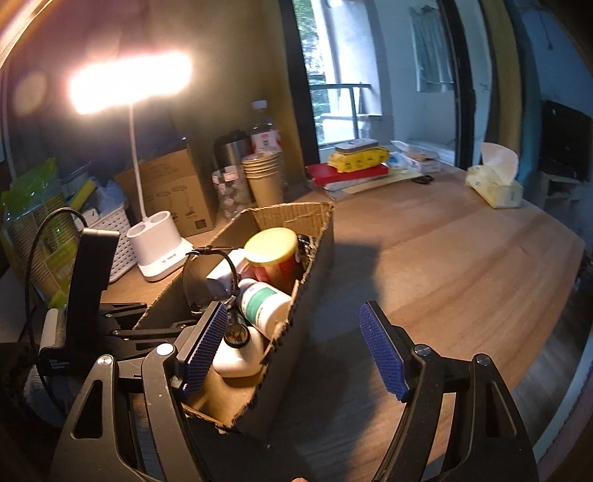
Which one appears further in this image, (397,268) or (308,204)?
(308,204)

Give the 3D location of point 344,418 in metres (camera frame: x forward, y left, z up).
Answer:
(0.134, -0.039, -0.136)

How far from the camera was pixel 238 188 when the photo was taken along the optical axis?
41.1 centimetres

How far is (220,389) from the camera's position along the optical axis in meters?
0.167

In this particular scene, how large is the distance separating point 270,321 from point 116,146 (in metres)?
0.540

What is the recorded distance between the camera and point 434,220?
1.088 feet

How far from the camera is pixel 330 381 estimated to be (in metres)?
0.165

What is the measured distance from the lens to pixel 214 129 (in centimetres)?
46.1

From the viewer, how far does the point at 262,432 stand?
0.401 feet

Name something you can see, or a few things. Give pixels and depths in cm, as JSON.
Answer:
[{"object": "worktop", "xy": [463, 260], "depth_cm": 24.3}]

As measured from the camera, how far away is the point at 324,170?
0.516 meters

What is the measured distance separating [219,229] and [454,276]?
41.0 cm

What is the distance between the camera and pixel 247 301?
205 millimetres

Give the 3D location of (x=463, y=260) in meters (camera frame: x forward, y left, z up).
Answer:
(0.243, -0.227, -0.024)

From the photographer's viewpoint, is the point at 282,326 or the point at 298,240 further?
the point at 298,240

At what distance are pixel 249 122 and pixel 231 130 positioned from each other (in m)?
0.049

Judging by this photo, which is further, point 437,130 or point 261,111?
point 437,130
